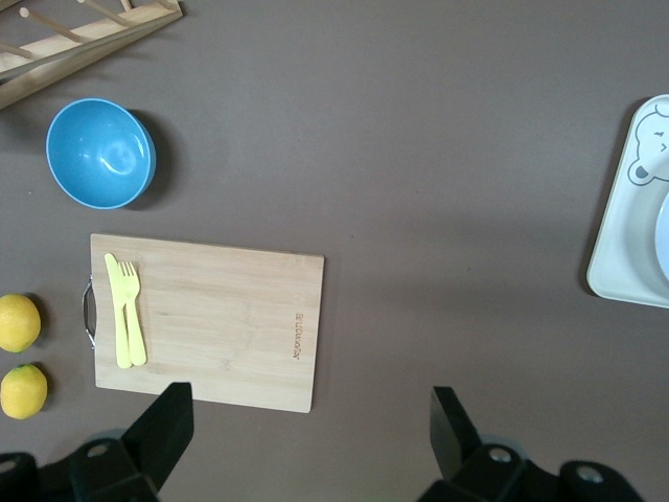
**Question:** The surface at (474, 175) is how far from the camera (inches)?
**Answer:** Around 21 inches.

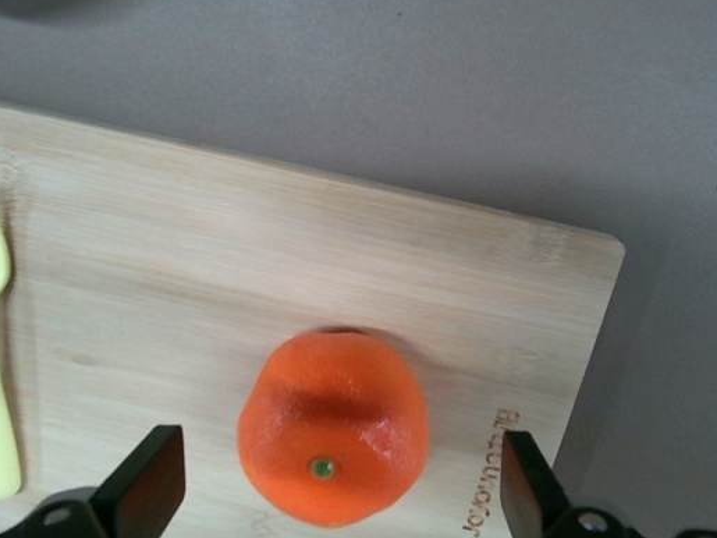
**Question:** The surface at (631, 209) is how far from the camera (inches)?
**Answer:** Around 9 inches.

